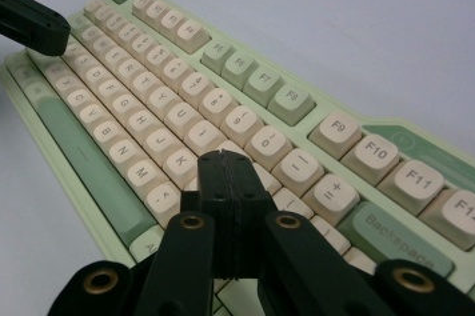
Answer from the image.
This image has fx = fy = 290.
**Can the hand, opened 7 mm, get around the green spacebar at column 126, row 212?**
no

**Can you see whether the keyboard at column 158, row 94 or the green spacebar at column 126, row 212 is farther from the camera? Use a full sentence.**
Seen from the camera, of the keyboard at column 158, row 94 and the green spacebar at column 126, row 212 the further one is the keyboard.

